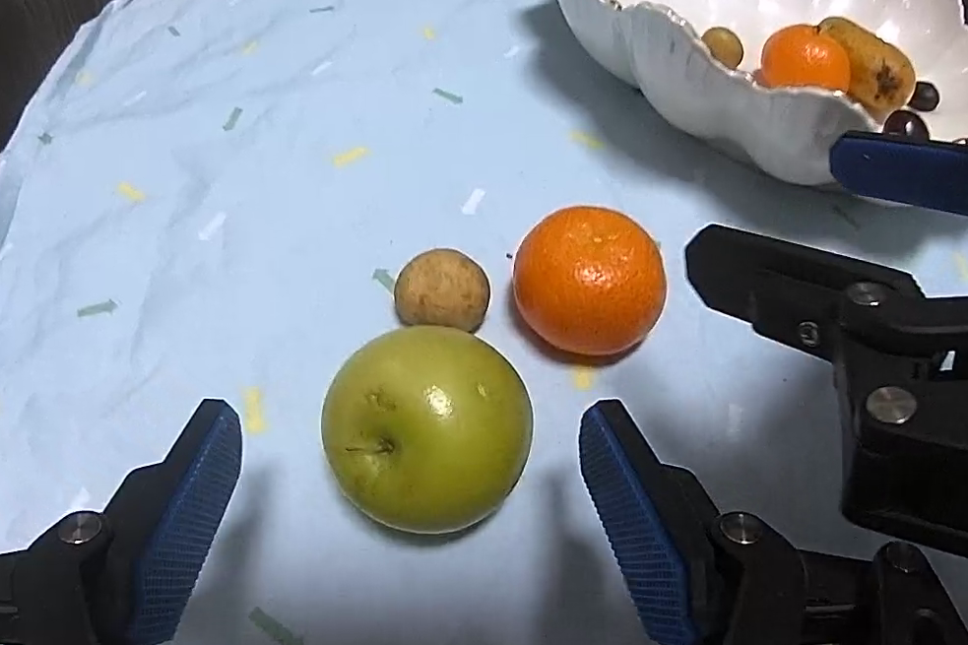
<question>How wide must the gripper open to fit around the green apple at x=424, y=416?</question>
<answer>5 centimeters wide.</answer>
